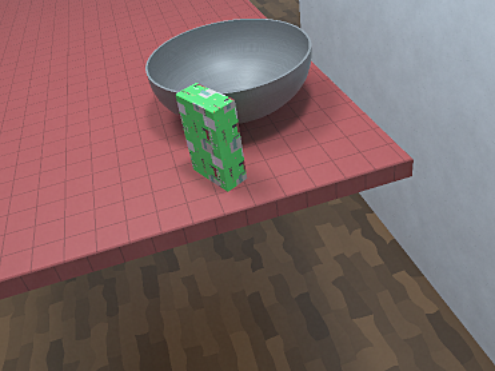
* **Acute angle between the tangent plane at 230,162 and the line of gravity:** 1°
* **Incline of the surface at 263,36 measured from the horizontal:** 76°
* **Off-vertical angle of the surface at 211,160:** 0°
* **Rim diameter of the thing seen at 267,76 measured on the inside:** 0.230 m
